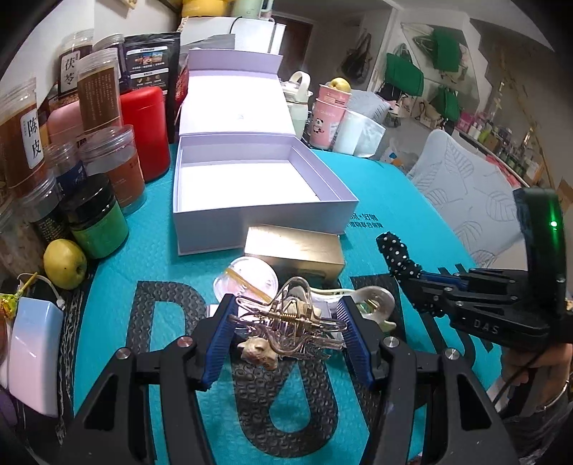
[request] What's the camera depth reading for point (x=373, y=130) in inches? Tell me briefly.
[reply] Around 19.7 in.
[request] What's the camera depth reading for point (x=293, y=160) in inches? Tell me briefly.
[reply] Around 16.3 in.
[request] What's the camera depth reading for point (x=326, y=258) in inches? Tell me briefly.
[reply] Around 8.4 in.
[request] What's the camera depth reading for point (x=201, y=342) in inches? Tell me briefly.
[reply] Around 3.1 in.
